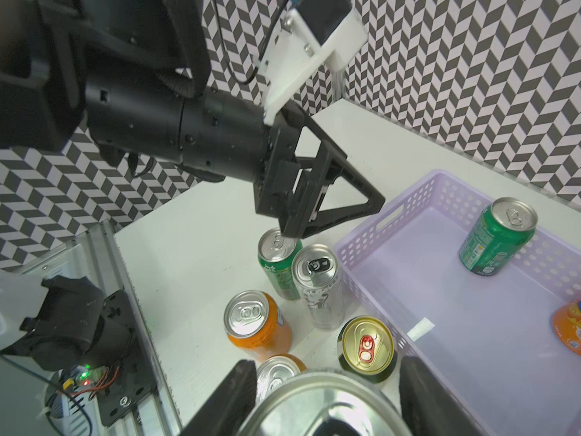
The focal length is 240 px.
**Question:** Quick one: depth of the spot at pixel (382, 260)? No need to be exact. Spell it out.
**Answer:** four hundred twelve millimetres

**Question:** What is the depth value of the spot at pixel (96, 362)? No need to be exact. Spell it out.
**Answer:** three hundred fifty-eight millimetres

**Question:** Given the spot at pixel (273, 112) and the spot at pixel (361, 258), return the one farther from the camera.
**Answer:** the spot at pixel (361, 258)

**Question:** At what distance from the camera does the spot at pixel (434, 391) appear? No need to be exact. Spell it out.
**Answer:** sixty-six millimetres

